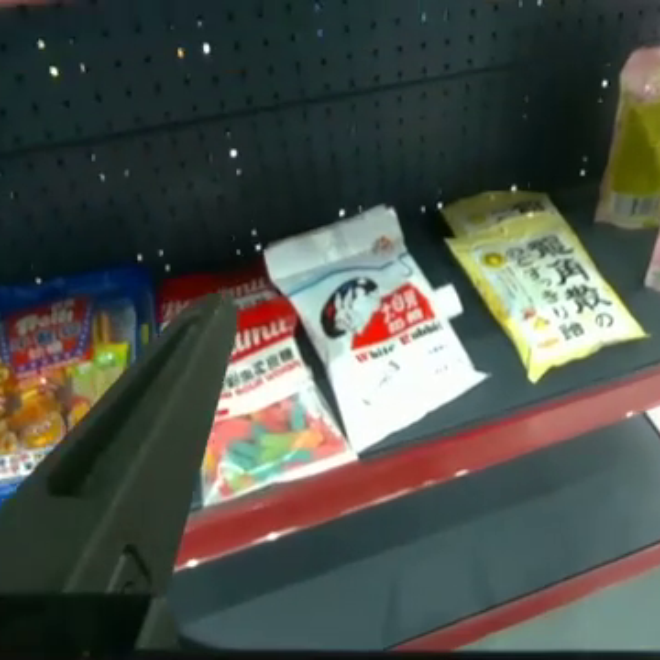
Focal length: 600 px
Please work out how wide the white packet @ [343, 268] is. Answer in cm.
12.3 centimetres.
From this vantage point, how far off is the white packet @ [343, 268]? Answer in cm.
58.7 centimetres.
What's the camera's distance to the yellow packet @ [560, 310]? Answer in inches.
23.1 inches.
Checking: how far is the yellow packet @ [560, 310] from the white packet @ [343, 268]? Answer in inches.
8.5 inches.
